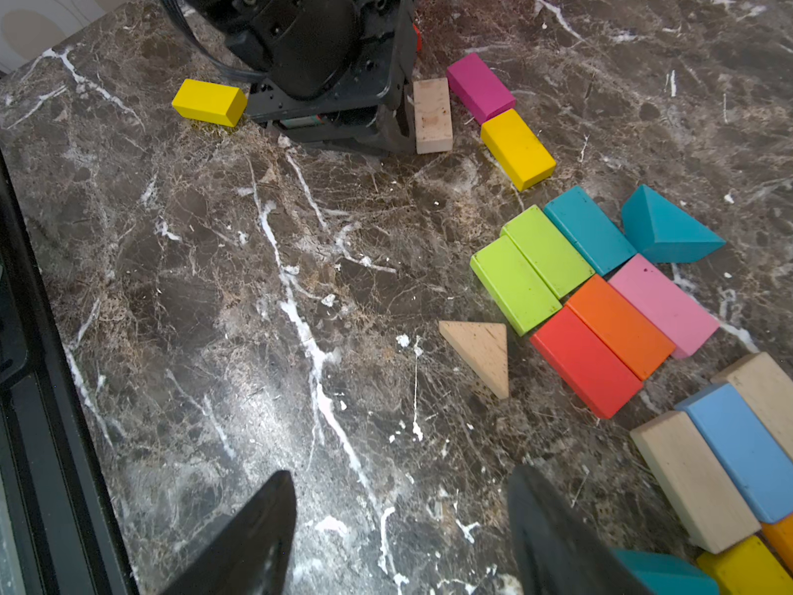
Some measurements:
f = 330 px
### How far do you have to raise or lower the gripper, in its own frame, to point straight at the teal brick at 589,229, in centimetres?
up: 2.3 centimetres

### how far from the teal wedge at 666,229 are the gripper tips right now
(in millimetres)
216 millimetres

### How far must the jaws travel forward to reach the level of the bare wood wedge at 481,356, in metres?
0.099 metres

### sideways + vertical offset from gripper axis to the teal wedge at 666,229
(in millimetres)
right: 161 millimetres, then up: 29 millimetres

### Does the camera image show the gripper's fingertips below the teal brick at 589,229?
yes

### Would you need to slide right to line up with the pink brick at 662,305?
yes

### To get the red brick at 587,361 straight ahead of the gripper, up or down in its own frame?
down

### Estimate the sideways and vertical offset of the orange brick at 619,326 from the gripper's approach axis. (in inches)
right: 5.2 inches, then down: 0.8 inches

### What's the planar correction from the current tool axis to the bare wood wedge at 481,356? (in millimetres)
right: 44 millimetres, then down: 30 millimetres

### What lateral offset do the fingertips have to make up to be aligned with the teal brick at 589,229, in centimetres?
right: 12.5 centimetres

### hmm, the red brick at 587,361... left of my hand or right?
right

